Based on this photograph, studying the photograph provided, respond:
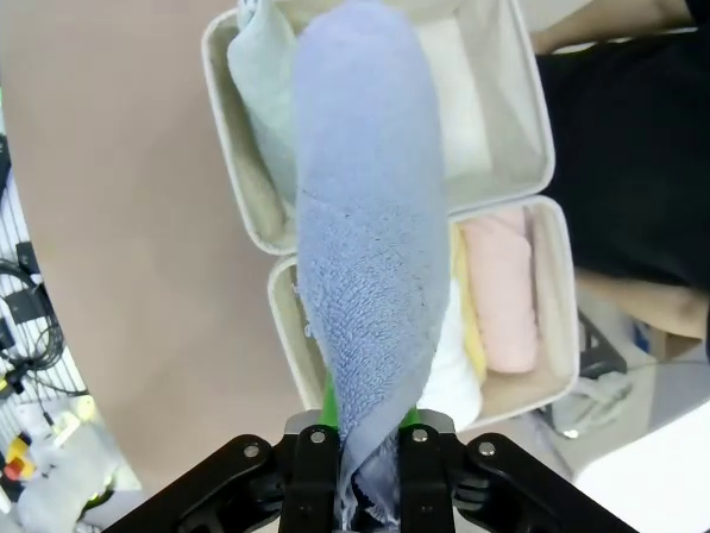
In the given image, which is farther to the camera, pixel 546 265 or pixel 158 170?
pixel 158 170

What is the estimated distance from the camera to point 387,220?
0.427 ft

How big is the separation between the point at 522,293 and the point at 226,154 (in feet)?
1.12

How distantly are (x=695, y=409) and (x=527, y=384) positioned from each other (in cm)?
56.4

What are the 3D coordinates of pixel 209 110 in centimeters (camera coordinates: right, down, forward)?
(-16.8, -18.1, 45.8)

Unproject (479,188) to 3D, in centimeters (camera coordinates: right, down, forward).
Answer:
(12.8, -8.0, 42.5)

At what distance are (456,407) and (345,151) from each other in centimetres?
34.2

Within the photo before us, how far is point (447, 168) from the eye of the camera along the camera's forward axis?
487 millimetres

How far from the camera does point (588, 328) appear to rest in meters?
1.37

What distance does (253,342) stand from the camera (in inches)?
20.96

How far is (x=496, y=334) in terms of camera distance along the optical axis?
1.551ft

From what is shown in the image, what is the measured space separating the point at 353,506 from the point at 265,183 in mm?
382

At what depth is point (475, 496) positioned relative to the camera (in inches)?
3.76

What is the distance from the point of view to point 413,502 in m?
0.08

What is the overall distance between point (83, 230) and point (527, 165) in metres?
0.53

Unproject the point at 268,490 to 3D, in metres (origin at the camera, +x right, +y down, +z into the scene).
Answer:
(-0.022, 0.057, 0.098)

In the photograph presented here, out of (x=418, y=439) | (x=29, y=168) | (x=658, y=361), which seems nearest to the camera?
(x=418, y=439)

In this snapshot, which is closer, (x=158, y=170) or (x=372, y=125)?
(x=372, y=125)

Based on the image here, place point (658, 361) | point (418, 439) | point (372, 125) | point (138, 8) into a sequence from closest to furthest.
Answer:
1. point (418, 439)
2. point (372, 125)
3. point (138, 8)
4. point (658, 361)

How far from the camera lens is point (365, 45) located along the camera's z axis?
0.14 metres

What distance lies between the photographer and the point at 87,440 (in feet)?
2.21

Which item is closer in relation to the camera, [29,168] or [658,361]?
[29,168]

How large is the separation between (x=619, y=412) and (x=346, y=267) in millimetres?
1348
